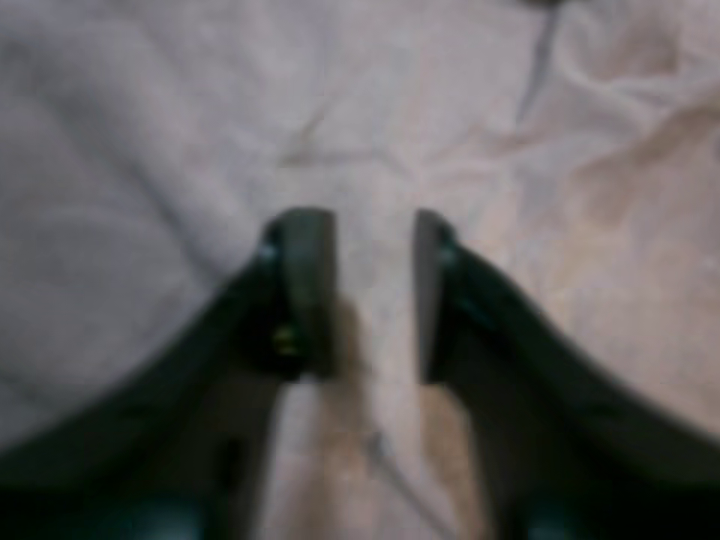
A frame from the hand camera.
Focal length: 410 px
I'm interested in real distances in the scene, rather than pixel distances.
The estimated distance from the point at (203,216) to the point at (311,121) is 5.1 cm.
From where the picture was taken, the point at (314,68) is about 15.2 cm away.
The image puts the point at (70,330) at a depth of 13.3 cm.
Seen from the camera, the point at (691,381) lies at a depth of 14.1 cm.
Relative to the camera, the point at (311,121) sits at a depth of 14.8 cm.
